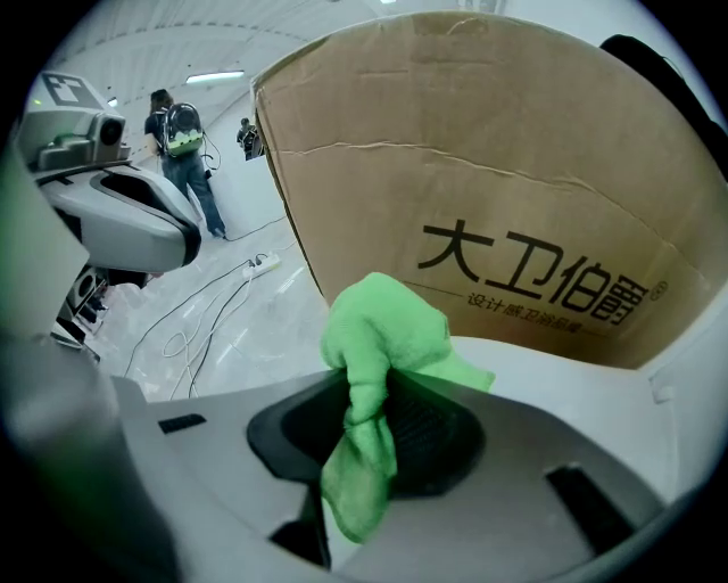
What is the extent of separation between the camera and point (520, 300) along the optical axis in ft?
0.591

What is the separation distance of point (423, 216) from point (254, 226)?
5.457 feet

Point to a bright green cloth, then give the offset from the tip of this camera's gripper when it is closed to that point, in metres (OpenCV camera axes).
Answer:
[381,341], offset (0.015, -0.022, -0.009)

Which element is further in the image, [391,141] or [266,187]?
[266,187]

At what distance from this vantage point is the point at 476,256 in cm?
17.8

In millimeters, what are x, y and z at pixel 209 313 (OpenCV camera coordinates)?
(-813, 137, 694)

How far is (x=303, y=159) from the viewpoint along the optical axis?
0.598 ft

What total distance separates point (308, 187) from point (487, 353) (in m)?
0.275

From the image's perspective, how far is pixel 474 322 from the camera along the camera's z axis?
241 mm

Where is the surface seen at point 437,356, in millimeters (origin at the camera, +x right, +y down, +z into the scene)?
(44, 45, 101)

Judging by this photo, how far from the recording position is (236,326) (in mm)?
641

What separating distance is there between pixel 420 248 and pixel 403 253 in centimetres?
2.5

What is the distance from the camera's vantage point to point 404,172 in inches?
5.97

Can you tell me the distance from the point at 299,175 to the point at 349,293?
19.7cm

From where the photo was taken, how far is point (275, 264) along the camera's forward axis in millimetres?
893

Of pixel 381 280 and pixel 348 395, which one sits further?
pixel 381 280

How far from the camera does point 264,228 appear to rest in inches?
50.62

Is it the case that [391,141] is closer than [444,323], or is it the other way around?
[444,323]
